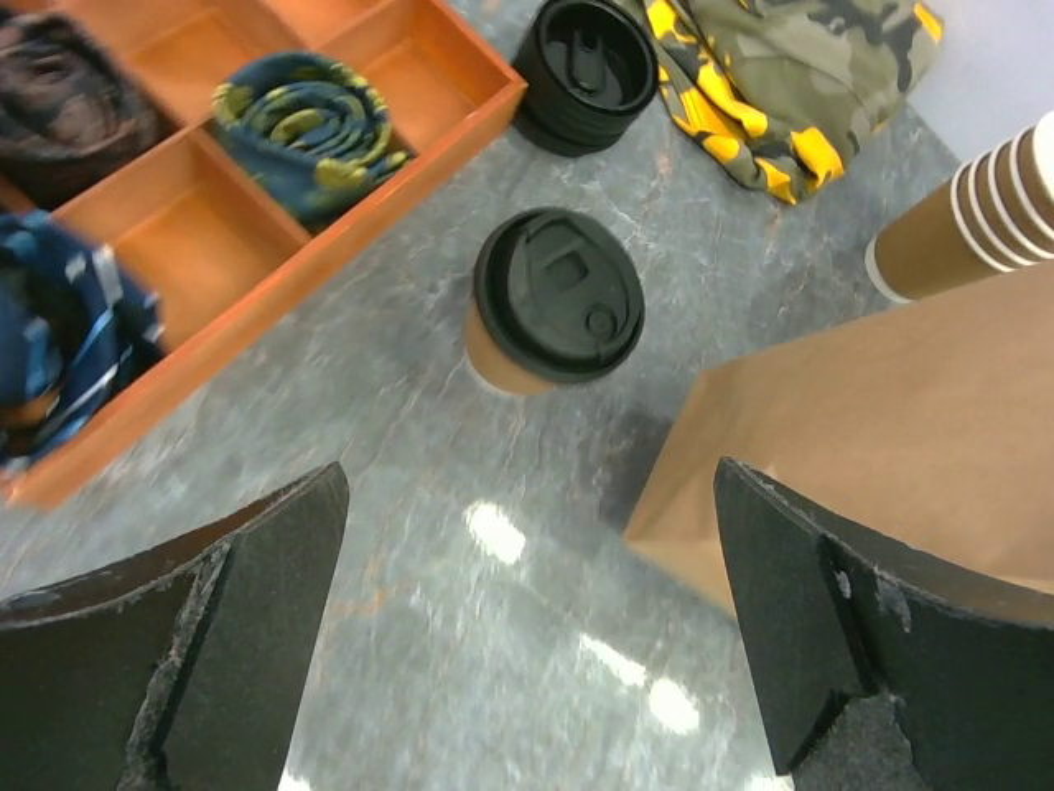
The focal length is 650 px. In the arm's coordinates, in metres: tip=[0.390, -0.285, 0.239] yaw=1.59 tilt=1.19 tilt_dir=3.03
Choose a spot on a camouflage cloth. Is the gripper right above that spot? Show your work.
Camouflage cloth: pixel (305, 124)
Where the gripper would land: (416, 544)
Error right in the image ≈ -0.076 m
Error up in the image ≈ 0.215 m
Image right, in the arm's axes = (cos(yaw), sin(yaw)) = (cos(1.59), sin(1.59)) = (-0.019, 1.000)
Image up, in the arm's axes = (-sin(yaw), cos(yaw)) = (-1.000, -0.019)
Move = error right · image right + error up · image up = -0.076 · (-0.019, 1.000) + 0.215 · (-1.000, -0.019) = (-0.214, -0.080) m
New position = tip + move = (0.390, -0.285) + (-0.214, -0.080) = (0.176, -0.365) m
Distance to move = √((-0.214)² + (-0.080)²) = 0.228 m
Lined up (within 0.02 m)? 0.228 ≥ 0.02, so no
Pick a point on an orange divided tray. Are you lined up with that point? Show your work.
Orange divided tray: pixel (185, 218)
Where the gripper would land: (416, 544)
Error right in the image ≈ -0.138 m
Error up in the image ≈ 0.174 m
Image right, in the arm's axes = (cos(yaw), sin(yaw)) = (cos(1.59), sin(1.59)) = (-0.019, 1.000)
Image up, in the arm's axes = (-sin(yaw), cos(yaw)) = (-1.000, -0.019)
Move = error right · image right + error up · image up = -0.138 · (-0.019, 1.000) + 0.174 · (-1.000, -0.019) = (-0.171, -0.141) m
New position = tip + move = (0.390, -0.285) + (-0.171, -0.141) = (0.219, -0.426) m
Distance to move = √((-0.171)² + (-0.141)²) = 0.222 m
Lined up (within 0.02 m)? 0.222 ≥ 0.02, so no
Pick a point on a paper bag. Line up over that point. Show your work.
Paper bag: pixel (906, 419)
Where the gripper would land: (416, 544)
Error right in the image ≈ 0.154 m
Error up in the image ≈ 0.034 m
Image right, in the arm's axes = (cos(yaw), sin(yaw)) = (cos(1.59), sin(1.59)) = (-0.019, 1.000)
Image up, in the arm's axes = (-sin(yaw), cos(yaw)) = (-1.000, -0.019)
Move = error right · image right + error up · image up = 0.154 · (-0.019, 1.000) + 0.034 · (-1.000, -0.019) = (-0.037, 0.153) m
New position = tip + move = (0.390, -0.285) + (-0.037, 0.153) = (0.353, -0.132) m
Distance to move = √((-0.037)² + 0.153²) = 0.157 m
Lined up before the move (within 0.02 m)? 0.157 ≥ 0.02, so no
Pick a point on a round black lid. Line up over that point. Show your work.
Round black lid: pixel (557, 284)
Where the gripper would land: (416, 544)
Error right in the image ≈ 0.049 m
Error up in the image ≈ 0.114 m
Image right, in the arm's axes = (cos(yaw), sin(yaw)) = (cos(1.59), sin(1.59)) = (-0.019, 1.000)
Image up, in the arm's axes = (-sin(yaw), cos(yaw)) = (-1.000, -0.019)
Move = error right · image right + error up · image up = 0.049 · (-0.019, 1.000) + 0.114 · (-1.000, -0.019) = (-0.115, 0.047) m
New position = tip + move = (0.390, -0.285) + (-0.115, 0.047) = (0.275, -0.238) m
Distance to move = √((-0.115)² + 0.047²) = 0.124 m
Lined up before the move (within 0.02 m)? 0.124 ≥ 0.02, so no
